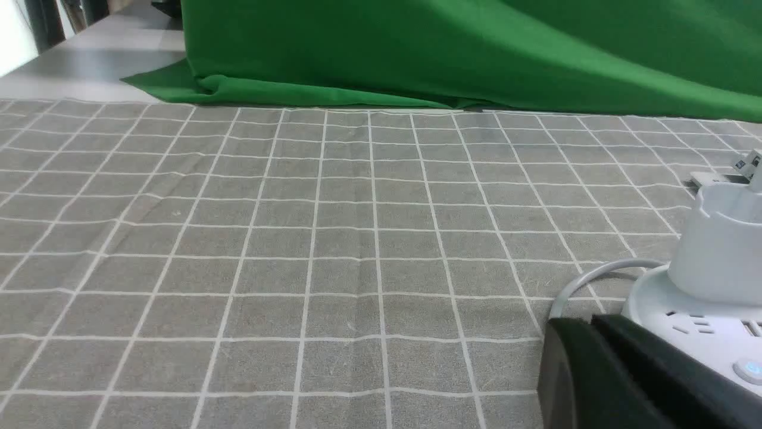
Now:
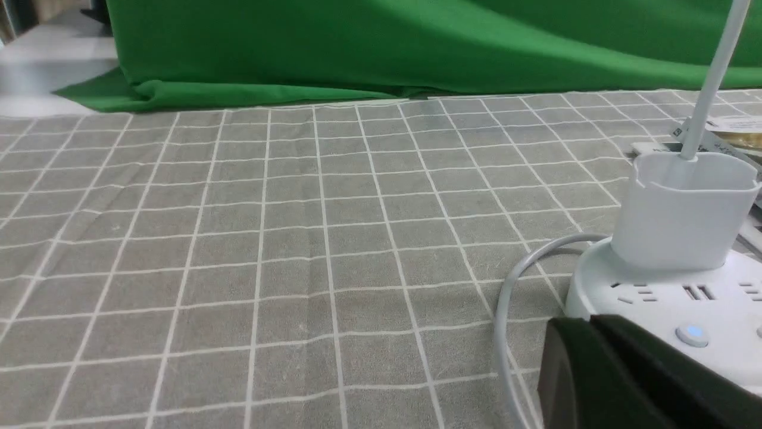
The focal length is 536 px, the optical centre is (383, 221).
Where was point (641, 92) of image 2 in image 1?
[702, 121]
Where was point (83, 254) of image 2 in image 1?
[145, 236]
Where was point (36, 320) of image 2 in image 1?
[99, 295]
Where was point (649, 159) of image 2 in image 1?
[715, 189]
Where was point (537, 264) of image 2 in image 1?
[588, 286]
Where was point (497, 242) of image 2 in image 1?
[548, 259]
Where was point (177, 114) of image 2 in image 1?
[238, 109]
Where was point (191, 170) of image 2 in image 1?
[250, 164]
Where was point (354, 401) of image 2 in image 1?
[399, 403]
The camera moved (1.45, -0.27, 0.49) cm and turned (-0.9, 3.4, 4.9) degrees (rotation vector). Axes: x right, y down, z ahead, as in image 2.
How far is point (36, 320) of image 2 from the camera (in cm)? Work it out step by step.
Match in image 1: (99, 295)
Lens distortion: small
Without the rotation = (99, 295) rotated by (0.9, -3.4, -4.9) degrees = (65, 315)
Parallax in x = 65 - 36 = 29 px
Pixels from centre = 65 - 383 = -318 px
Depth = (focal length * move right - pixels from centre * move ahead) / parallax = (536 * 1.45 - (-318) * 0.49) / 29 = (777.2 - (-155.82)) / 29 = 933.02 / 29 = 32.2 cm
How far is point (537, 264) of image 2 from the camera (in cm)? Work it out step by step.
Match in image 1: (588, 286)
Lens distortion: small
Without the rotation = (588, 286) rotated by (0.9, -3.4, -4.9) degrees = (556, 260)
Parallax in x = 556 - 537 = 19 px
Pixels from centre = 556 - 383 = 173 px
Depth = (focal length * move right - pixels from centre * move ahead) / parallax = (536 * 1.45 - 173 * 0.49) / 19 = (777.2 - 84.77) / 19 = 692.43 / 19 = 36.4 cm
